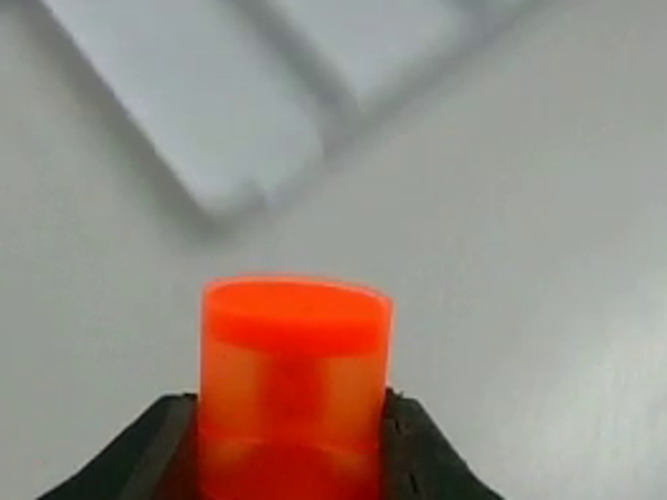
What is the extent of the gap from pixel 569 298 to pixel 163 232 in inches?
7.40

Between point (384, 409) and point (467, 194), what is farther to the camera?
point (467, 194)

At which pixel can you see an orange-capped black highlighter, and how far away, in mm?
(295, 425), 130 mm

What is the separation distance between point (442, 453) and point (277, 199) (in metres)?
0.353

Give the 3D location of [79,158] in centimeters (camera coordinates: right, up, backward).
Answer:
(-12.3, 4.4, -48.3)

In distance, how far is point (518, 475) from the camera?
41.5cm

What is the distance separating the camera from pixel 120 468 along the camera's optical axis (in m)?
0.111

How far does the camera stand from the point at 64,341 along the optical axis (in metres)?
0.449

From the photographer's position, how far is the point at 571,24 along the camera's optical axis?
49.0 centimetres

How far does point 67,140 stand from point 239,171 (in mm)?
89

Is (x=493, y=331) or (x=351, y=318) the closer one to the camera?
(x=351, y=318)

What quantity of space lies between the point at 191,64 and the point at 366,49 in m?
0.086

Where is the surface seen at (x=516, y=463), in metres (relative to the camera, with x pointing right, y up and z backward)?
(0.077, -0.090, -0.417)

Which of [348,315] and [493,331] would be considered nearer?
[348,315]

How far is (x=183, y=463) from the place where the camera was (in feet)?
0.396

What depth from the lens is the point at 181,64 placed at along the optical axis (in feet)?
1.625

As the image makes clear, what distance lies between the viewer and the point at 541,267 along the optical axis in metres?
0.449

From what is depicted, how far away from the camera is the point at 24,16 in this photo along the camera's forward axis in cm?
51.6
